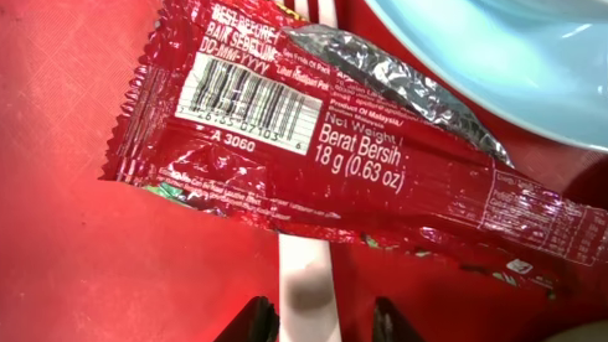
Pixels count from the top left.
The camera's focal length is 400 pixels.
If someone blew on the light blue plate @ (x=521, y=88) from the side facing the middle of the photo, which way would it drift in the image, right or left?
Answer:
Right.
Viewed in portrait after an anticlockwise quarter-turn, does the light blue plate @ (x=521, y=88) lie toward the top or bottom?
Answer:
Top.
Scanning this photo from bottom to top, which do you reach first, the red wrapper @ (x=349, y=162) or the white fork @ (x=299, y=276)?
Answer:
The white fork.
